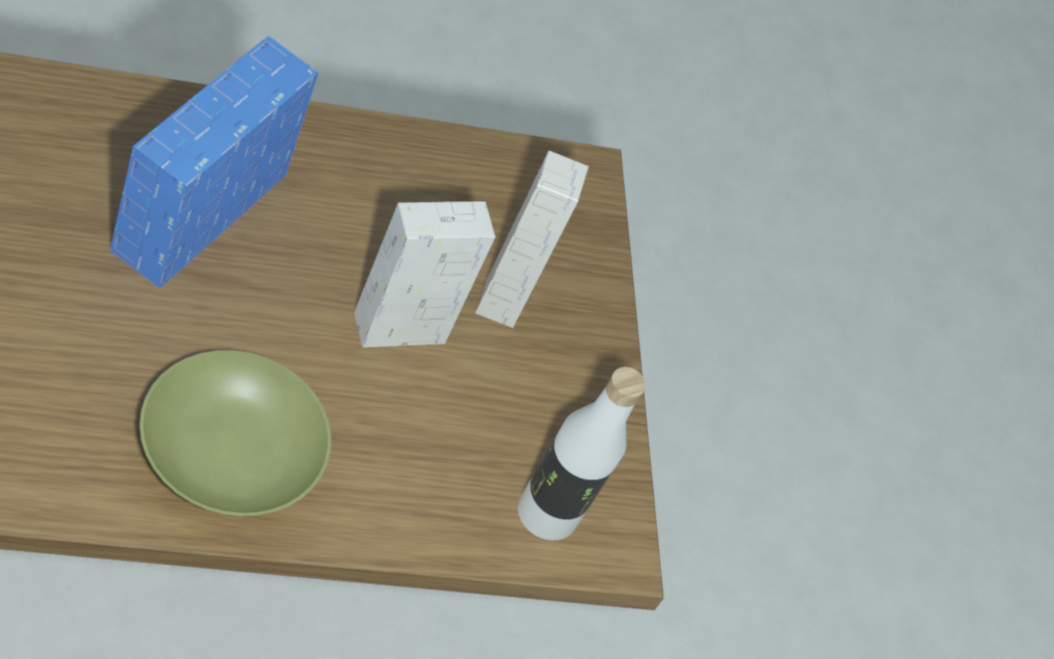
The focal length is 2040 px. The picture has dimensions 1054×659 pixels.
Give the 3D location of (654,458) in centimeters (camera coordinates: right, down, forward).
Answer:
(18.2, 18.4, 291.3)

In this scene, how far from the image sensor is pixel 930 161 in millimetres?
3423

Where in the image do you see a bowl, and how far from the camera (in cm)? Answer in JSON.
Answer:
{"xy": [235, 432], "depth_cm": 186.4}

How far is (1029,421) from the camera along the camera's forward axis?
3.162 meters

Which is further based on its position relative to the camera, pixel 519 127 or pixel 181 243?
pixel 519 127

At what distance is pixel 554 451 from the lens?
1.822 m

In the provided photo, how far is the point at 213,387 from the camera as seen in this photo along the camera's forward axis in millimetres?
1875

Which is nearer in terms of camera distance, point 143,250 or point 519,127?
point 143,250

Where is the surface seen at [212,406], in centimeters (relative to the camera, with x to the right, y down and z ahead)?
(-28.8, 7.1, 187.3)

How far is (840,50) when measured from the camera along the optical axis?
351.0 cm

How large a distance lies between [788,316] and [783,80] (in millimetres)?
494

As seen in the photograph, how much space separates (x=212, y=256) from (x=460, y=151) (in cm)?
31.0

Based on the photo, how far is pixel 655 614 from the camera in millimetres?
2768

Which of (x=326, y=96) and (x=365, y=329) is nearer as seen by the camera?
(x=365, y=329)

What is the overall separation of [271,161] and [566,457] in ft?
1.416

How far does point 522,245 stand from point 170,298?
33.7 centimetres

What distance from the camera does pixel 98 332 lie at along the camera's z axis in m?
1.886

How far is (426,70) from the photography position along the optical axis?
126.06 inches

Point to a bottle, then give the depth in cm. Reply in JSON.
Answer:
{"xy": [580, 460], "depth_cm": 179.4}
